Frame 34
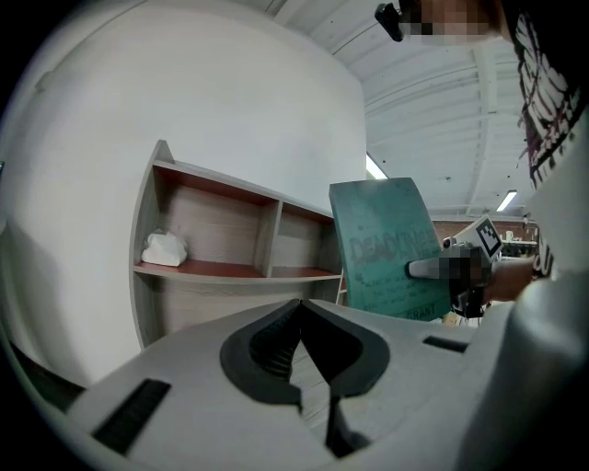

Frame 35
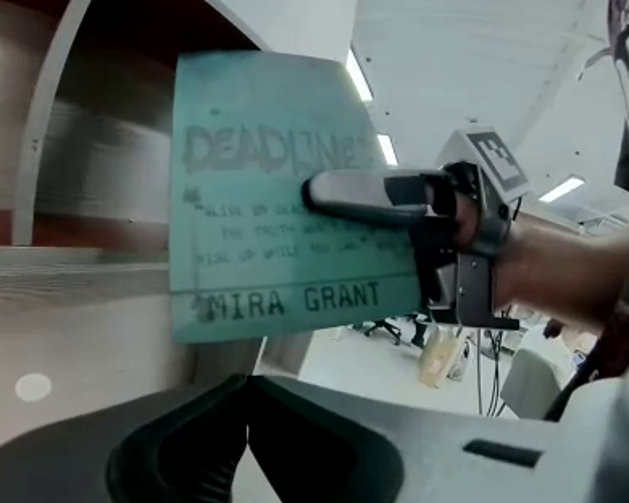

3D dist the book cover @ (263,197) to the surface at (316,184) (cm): 3.4
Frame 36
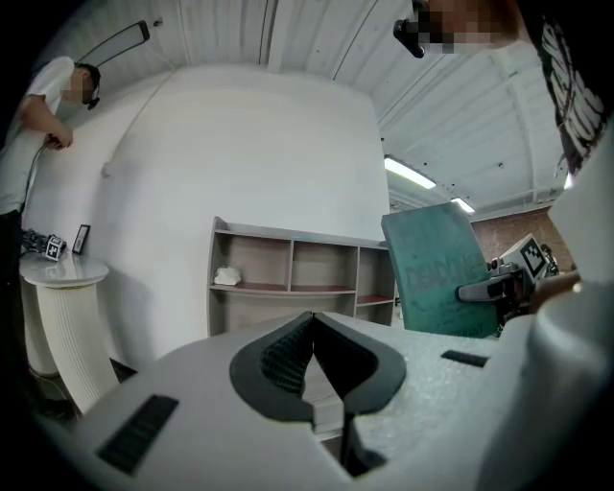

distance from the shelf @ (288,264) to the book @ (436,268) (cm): 49.9
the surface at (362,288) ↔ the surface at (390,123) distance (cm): 199.0
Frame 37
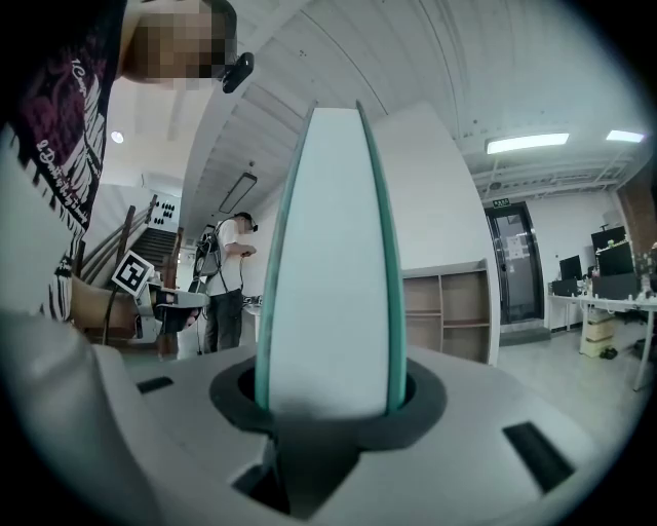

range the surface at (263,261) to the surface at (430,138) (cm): 236.8
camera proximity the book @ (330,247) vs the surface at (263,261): book @ (330,247)
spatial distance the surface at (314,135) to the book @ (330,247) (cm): 9.0
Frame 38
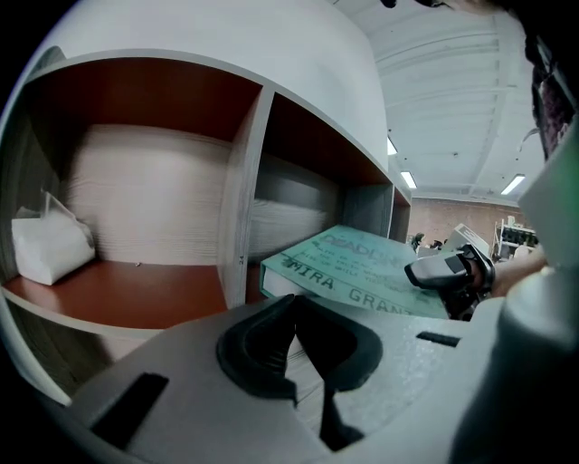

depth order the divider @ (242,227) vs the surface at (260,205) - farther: surface at (260,205)
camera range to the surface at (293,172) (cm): 25.9
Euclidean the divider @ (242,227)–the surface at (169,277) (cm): 13.8
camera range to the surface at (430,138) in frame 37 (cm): 90.7
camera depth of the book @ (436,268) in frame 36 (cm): 18.8
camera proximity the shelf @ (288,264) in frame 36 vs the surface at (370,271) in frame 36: shelf @ (288,264) in frame 36
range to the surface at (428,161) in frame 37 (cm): 91.9
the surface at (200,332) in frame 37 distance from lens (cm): 117.4
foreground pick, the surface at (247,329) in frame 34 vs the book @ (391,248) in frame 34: surface at (247,329) in frame 34
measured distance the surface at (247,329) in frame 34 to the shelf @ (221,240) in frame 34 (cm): 38.4
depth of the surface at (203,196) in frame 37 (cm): 226.2
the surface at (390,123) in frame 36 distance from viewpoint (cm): 135.1
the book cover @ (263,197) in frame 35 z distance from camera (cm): 14.9
